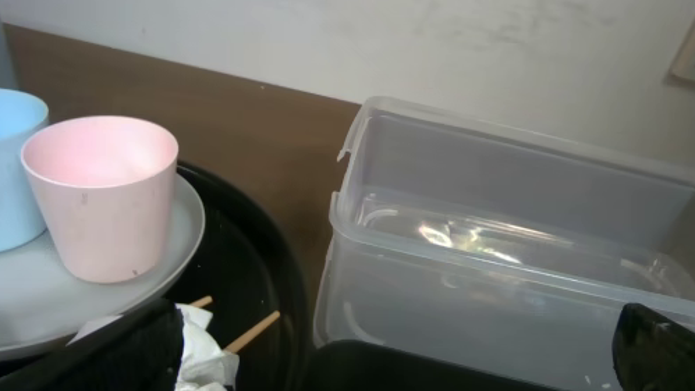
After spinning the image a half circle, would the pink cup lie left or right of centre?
Right.

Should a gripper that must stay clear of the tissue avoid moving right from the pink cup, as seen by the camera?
Yes.

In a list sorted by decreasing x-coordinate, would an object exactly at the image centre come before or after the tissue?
Before.

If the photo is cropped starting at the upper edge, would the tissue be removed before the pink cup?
No.

